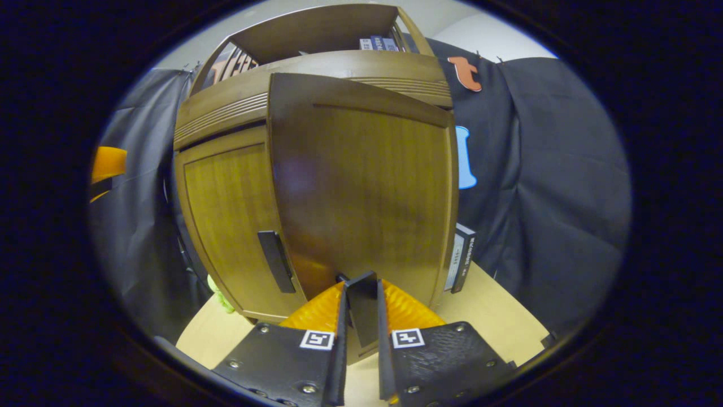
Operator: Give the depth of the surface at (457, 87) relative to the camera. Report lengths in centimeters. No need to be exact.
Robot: 58 centimeters.
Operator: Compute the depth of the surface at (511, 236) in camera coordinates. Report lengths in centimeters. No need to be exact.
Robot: 73 centimeters.
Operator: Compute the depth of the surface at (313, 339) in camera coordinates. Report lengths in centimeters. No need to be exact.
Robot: 6 centimeters.
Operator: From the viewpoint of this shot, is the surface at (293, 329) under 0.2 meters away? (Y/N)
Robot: Y.
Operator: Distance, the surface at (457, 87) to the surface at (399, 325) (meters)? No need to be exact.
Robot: 0.96 meters.
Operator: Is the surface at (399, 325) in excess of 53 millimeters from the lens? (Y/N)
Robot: Y.
